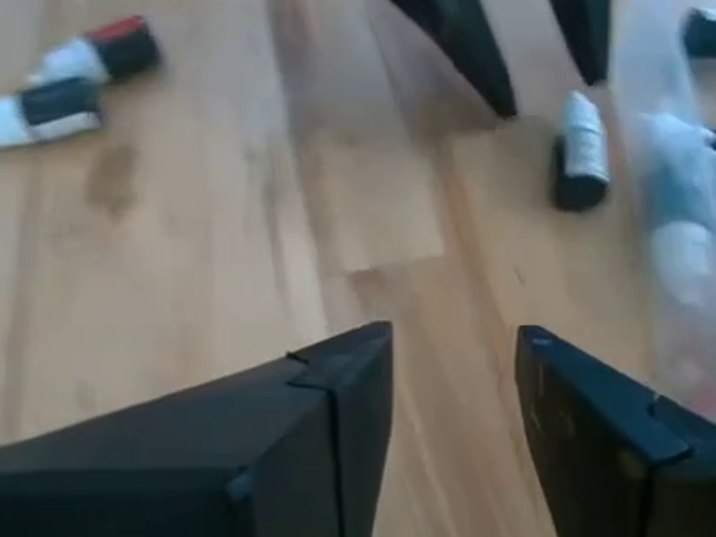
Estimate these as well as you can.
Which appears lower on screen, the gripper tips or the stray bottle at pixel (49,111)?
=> the gripper tips
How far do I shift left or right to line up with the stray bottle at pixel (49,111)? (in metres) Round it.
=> 0.14 left
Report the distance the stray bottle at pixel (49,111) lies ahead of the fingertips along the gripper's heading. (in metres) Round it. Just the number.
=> 0.11
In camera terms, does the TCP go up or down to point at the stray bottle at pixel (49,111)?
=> up
